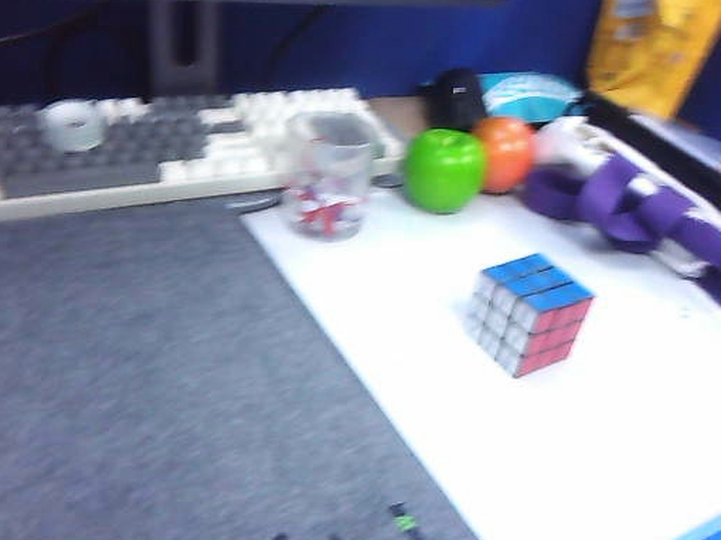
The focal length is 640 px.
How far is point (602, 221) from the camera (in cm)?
57.9
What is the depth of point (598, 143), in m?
0.623
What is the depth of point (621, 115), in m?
0.707
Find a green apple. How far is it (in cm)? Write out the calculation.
Location: (445, 162)
Endpoints: (445, 129), (445, 213)
Apparent size = 213 − 129 = 84 px
Real size ≈ 8.1 cm
Distance from the camera = focal length × real size ÷ apparent size = 640 × 8.1 ÷ 84 = 61.7 cm
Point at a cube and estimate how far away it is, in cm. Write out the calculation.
Location: (526, 308)
Endpoints: (479, 279), (571, 348)
Apparent size = √((571 − 479)² + (348 − 279)²) = 115 px
Real size ≈ 8.3 cm
Distance from the camera = focal length × real size ÷ apparent size = 640 × 8.3 ÷ 115 = 46.2 cm
